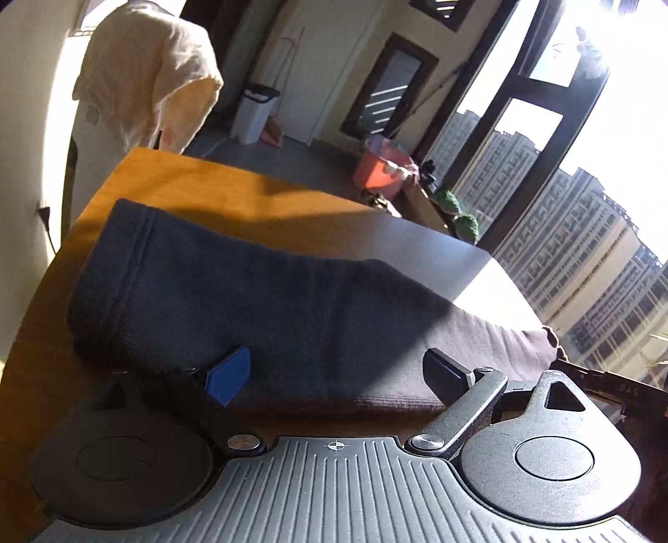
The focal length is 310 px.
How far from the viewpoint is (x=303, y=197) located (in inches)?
13.90

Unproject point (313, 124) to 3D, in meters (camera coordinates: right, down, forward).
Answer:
(-0.170, -1.212, 2.288)

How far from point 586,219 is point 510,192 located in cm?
54.5

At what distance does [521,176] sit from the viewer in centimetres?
137.6

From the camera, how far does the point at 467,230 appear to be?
59.37 inches

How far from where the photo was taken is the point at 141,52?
227 millimetres

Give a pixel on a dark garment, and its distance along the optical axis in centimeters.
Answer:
(259, 305), 17.1 centimeters

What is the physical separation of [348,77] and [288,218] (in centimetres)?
233.6

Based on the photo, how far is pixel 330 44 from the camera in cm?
187.7

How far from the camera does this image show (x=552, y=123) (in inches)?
46.04

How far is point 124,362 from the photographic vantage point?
116 millimetres

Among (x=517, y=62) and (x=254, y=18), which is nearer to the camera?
(x=517, y=62)

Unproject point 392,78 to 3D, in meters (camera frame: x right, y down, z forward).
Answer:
(0.461, -1.579, 2.112)

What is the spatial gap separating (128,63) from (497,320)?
1.748 ft

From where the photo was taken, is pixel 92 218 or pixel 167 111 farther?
pixel 167 111

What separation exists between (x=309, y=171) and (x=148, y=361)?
197.0cm

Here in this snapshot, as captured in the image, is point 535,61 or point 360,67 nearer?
point 535,61

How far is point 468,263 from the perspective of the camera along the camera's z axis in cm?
44.6
